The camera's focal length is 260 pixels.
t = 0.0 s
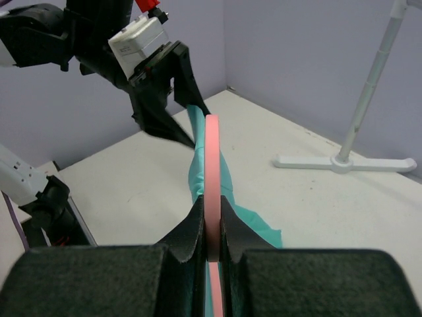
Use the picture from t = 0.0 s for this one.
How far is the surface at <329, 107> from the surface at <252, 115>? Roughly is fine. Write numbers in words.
Two hundred sixty-five millimetres
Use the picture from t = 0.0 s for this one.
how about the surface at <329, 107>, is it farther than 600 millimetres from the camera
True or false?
True
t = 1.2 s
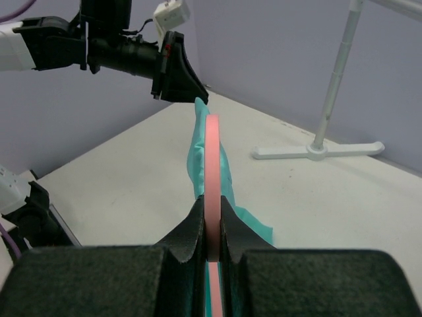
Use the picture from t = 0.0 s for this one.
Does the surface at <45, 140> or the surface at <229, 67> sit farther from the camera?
The surface at <229, 67>
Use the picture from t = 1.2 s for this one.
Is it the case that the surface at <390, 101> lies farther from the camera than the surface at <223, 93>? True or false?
False
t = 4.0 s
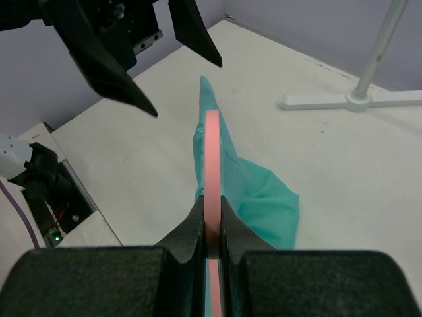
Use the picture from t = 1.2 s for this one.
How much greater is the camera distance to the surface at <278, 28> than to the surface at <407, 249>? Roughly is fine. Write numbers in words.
Two hundred forty millimetres
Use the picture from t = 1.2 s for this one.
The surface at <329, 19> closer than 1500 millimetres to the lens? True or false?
True
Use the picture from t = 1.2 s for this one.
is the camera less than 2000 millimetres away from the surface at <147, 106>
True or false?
True
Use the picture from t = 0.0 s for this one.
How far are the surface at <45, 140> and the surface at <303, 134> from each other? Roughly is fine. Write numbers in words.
Eight hundred six millimetres
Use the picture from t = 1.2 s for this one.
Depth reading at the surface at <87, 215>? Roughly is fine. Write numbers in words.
Six hundred sixty-six millimetres
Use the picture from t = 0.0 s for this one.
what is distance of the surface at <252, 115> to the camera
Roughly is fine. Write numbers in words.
Nine hundred forty-eight millimetres
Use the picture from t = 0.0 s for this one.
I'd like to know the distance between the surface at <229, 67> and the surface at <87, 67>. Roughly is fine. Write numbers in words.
Eight hundred two millimetres
